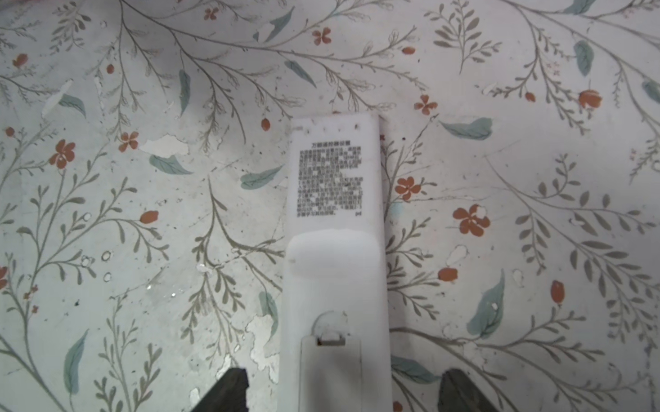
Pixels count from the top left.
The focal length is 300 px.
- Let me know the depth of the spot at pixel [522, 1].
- Roughly 7.3 inches.
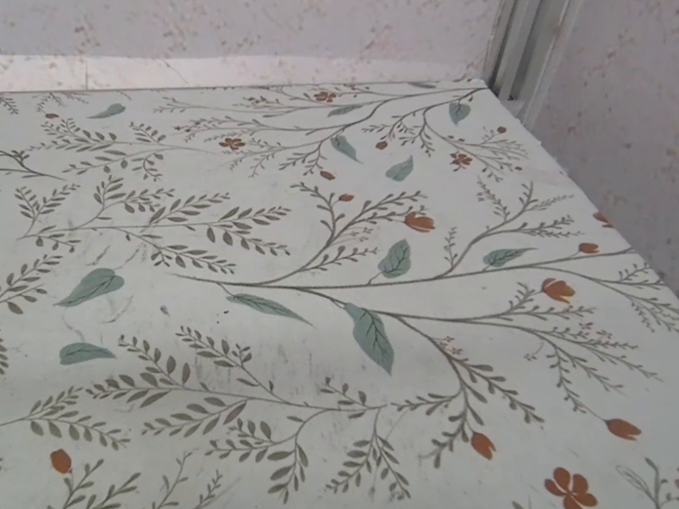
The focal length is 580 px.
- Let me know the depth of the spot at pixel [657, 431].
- Roughly 9.5 inches.
